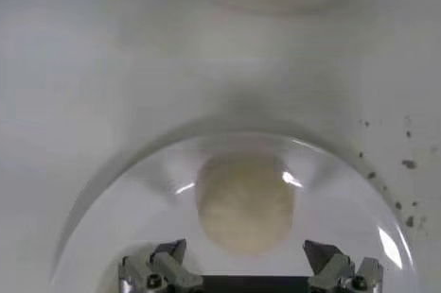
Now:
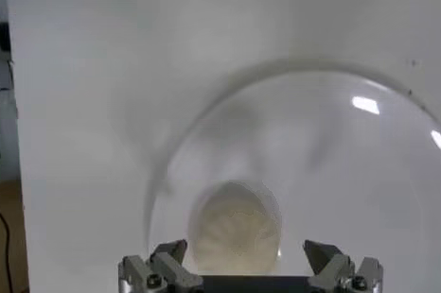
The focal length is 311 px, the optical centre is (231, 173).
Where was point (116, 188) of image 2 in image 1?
[20, 241]
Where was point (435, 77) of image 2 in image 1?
[389, 140]
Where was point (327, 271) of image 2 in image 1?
on the gripper
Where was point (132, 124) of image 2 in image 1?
[45, 170]
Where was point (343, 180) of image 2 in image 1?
[279, 249]
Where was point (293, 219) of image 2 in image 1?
hidden
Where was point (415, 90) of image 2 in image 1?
[367, 152]
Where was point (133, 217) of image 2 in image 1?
[38, 276]
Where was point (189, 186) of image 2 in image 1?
[101, 248]
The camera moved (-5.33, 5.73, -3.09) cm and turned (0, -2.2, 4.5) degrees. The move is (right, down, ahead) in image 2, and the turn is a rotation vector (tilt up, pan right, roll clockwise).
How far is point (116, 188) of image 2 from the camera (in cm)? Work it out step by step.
In image 1: (20, 241)
Lens distortion: small
Without the rotation = (20, 241) rotated by (0, 2.2, -4.5) degrees = (43, 255)
Parallax in x = 43 - 116 = -73 px
Pixels from centre = 43 - 231 = -188 px
Depth = (focal length * move right - pixels from centre * move ahead) / parallax = (311 * (-5.33) - (-188) * (-3.09)) / (-73) = (-1657.63 - 580.92) / (-73) = -2238.55 / (-73) = 30.7 cm
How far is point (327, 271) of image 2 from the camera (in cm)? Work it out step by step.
In image 1: it moves with the camera, so can't triangulate
Depth by eye ~ 16.8 cm
